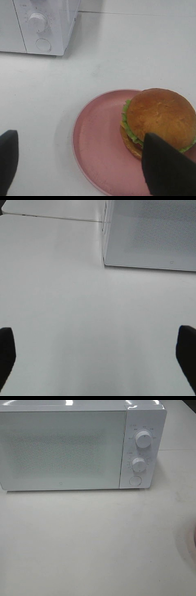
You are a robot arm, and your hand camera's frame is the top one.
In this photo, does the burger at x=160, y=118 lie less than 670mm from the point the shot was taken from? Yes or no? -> Yes.
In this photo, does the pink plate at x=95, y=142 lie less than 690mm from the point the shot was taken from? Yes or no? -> Yes.
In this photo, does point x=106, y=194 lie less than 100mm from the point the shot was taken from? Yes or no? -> No.
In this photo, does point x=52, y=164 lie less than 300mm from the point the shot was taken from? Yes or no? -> No.
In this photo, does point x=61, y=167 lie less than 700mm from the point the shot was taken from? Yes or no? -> Yes.
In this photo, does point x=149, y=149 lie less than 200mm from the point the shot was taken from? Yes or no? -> Yes.
